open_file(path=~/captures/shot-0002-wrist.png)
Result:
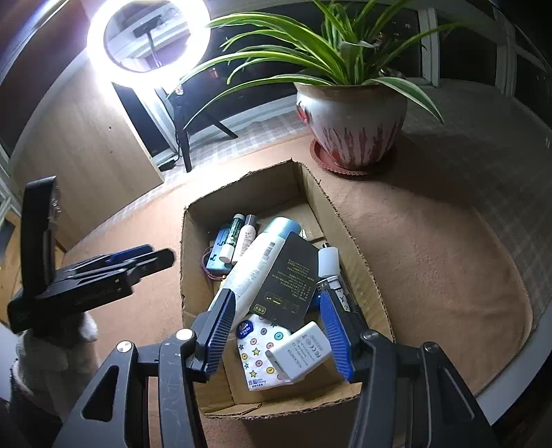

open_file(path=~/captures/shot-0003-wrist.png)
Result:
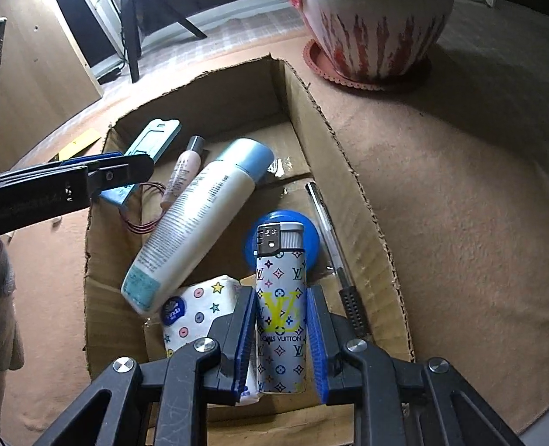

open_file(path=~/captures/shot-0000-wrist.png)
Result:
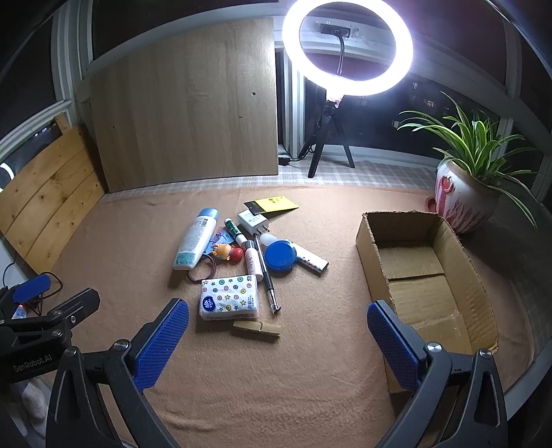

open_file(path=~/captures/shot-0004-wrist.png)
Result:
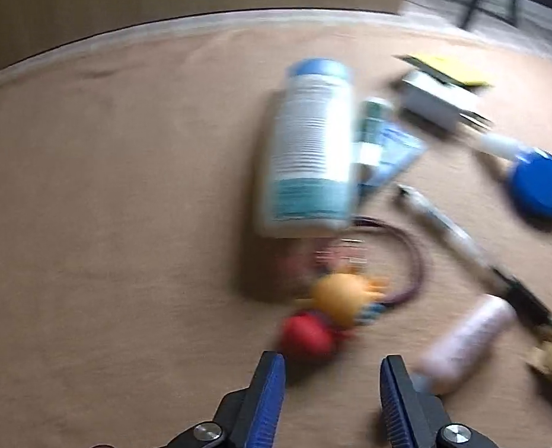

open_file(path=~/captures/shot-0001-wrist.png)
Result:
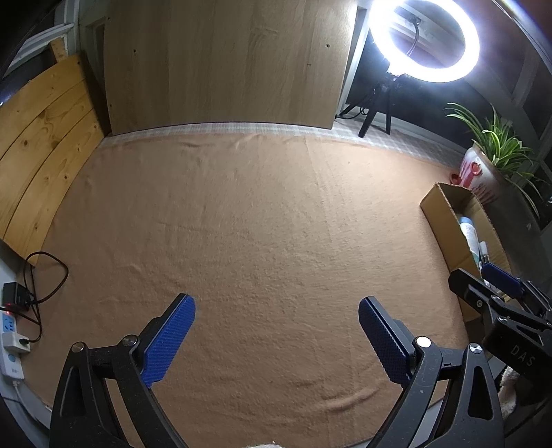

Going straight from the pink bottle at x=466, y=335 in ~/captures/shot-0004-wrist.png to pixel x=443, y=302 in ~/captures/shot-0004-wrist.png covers 3.3 centimeters.
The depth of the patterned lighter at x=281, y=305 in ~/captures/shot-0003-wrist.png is 11.5 centimeters.
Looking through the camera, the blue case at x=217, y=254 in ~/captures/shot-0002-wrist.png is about 27.4 centimeters away.
